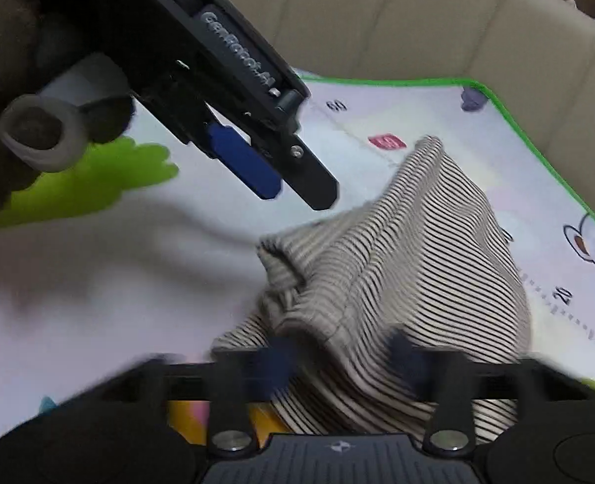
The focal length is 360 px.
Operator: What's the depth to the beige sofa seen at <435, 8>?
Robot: Approximately 19.6 inches.
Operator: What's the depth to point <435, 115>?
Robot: Approximately 21.9 inches.
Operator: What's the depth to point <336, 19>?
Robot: Approximately 22.9 inches.
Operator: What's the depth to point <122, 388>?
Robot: Approximately 3.0 inches.
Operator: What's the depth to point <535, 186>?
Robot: Approximately 18.8 inches.
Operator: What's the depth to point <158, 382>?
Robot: Approximately 3.0 inches.
